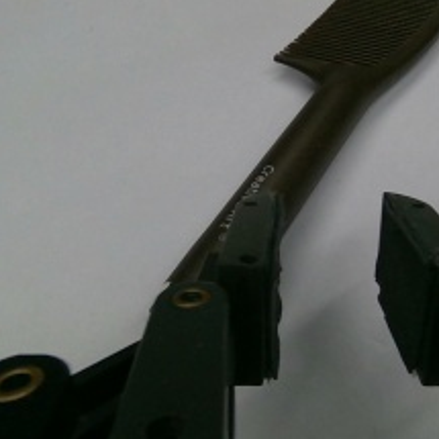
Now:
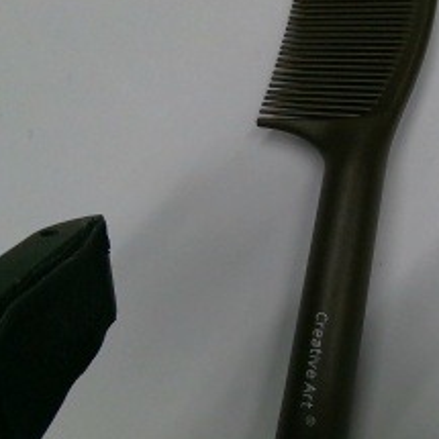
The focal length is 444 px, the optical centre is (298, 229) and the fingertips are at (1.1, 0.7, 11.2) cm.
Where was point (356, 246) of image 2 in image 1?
[321, 136]
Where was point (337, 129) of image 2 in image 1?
[337, 69]
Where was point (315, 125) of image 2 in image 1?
[320, 64]
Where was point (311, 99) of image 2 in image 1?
[325, 49]
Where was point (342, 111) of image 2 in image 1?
[346, 60]
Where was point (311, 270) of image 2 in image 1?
[275, 143]
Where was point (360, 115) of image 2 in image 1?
[360, 65]
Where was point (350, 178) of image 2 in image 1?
[335, 95]
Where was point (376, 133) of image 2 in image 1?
[367, 78]
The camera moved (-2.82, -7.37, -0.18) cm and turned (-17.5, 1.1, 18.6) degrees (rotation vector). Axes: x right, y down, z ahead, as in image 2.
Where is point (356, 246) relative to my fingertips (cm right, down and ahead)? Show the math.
In image 1: (321, 136)
Lens distortion: small
Without the rotation = (321, 136) rotated by (17.5, -1.1, -18.6) degrees = (256, -19)
Parallax in y = -19 − 246 = -265 px
Pixels from centre = -19 − 229 = -248 px
Depth = (focal length × move down − pixels from centre × move ahead) / parallax = (444 × (-7.37) − (-248) × (-0.18)) / (-265) = (-3272.28 − 44.64) / (-265) = -3316.92 / (-265) = 12.5 cm
Right of the camera = (x − centre x) × depth / focal length = (356 − 298) × 12.5 / 444 = 1.6 cm
Down from the camera = (y − centre y) × depth / focal length = (246 − 229) × 12.5 / 444 = 0.5 cm
From the fingertips = (right, down, depth) − fingertips = (1.6, 0.5, 12.5) − (1.1, 0.7, 11.2) = (0.5, -0.2, 1.3) cm
Would the fingertips close on that exact spot? maybe
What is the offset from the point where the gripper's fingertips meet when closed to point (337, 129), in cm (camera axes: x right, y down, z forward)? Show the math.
In image 1: (337, 69)
Lens distortion: small
Without the rotation = (337, 69) rotated by (17.5, -1.1, -18.6) degrees = (247, -111)
Parallax in y = -111 − 129 = -240 px
Pixels from centre = -111 − 229 = -340 px
Depth = (focal length × move down − pixels from centre × move ahead) / parallax = (444 × (-7.37) − (-340) × (-0.18)) / (-240) = (-3272.28 − 61.2) / (-240) = -3333.48 / (-240) = 13.9 cm
Right of the camera = (x − centre x) × depth / focal length = (337 − 298) × 13.9 / 444 = 1.2 cm
Down from the camera = (y − centre y) × depth / focal length = (129 − 229) × 13.9 / 444 = -3.1 cm
From the fingertips = (right, down, depth) − fingertips = (1.2, -3.1, 13.9) − (1.1, 0.7, 11.2) = (0.1, -3.8, 2.7) cm
Would the fingertips close on that exact spot? no
